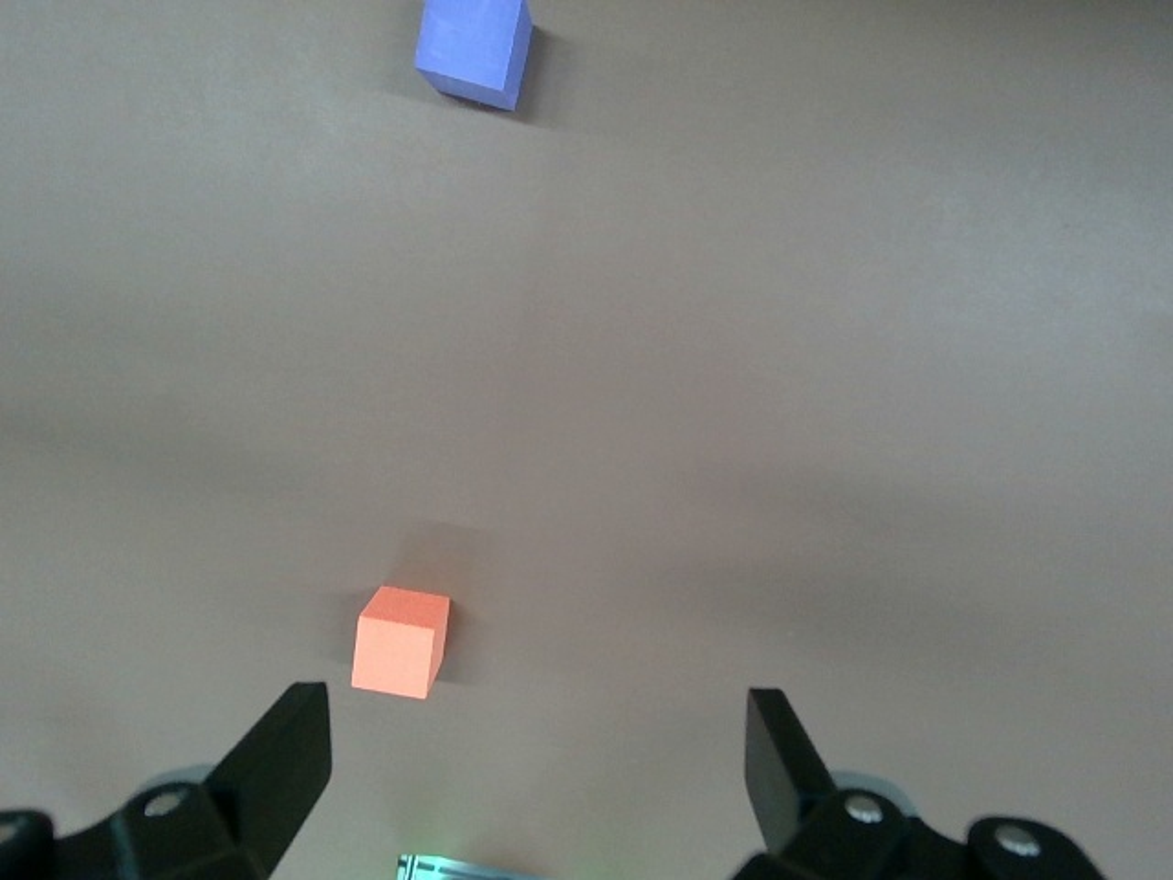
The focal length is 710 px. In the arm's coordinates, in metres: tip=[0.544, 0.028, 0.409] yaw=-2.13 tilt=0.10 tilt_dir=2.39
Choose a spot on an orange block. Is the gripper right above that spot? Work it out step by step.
Orange block: at (400, 622)
Where the gripper would land: (582, 407)
Gap right in the picture ≈ -0.144 m
Gap up in the picture ≈ -0.162 m
Picture right, in the arm's axes = (cos(yaw), sin(yaw)) = (cos(-2.13), sin(-2.13)) = (-0.531, -0.848)
Picture up, in the arm's axes = (-sin(yaw), cos(yaw)) = (0.848, -0.531)
Move = gap right · picture right + gap up · picture up = -0.144 · (-0.531, -0.848) + (-0.162) · (0.848, -0.531) = (-0.061, 0.208) m
Goal = tip + move = (0.544, 0.028) + (-0.061, 0.208) = (0.483, 0.236) m
Length of the move = √((-0.061)² + 0.208²) = 0.217 m
Lined up (within 0.02 m)? 0.217 ≥ 0.02, so no
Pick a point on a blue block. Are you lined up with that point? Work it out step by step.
Blue block: at (473, 41)
Where the gripper would land: (582, 407)
Gap right in the picture ≈ -0.064 m
Gap up in the picture ≈ 0.248 m
Picture right, in the arm's axes = (cos(yaw), sin(yaw)) = (cos(-2.13), sin(-2.13)) = (-0.531, -0.848)
Picture up, in the arm's axes = (-sin(yaw), cos(yaw)) = (0.848, -0.531)
Move = gap right · picture right + gap up · picture up = -0.064 · (-0.531, -0.848) + 0.248 · (0.848, -0.531) = (0.244, -0.077) m
Goal = tip + move = (0.544, 0.028) + (0.244, -0.077) = (0.788, -0.049) m
Length of the move = √(0.244² + (-0.077)²) = 0.256 m
Lined up (within 0.02 m)? 0.256 ≥ 0.02, so no
